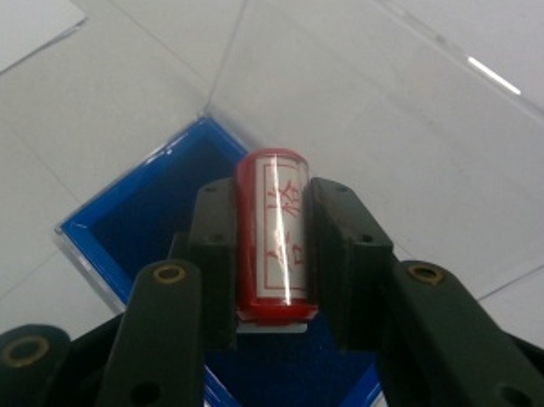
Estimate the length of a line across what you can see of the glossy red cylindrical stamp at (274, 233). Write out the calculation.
Physical size ~ 4.3 cm
Edges: (274, 149), (276, 324)
Size in the image = sqrt((276 - 274)**2 + (324 - 149)**2) = 175 px
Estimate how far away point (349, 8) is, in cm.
24.5
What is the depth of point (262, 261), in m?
0.09
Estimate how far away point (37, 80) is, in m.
0.21
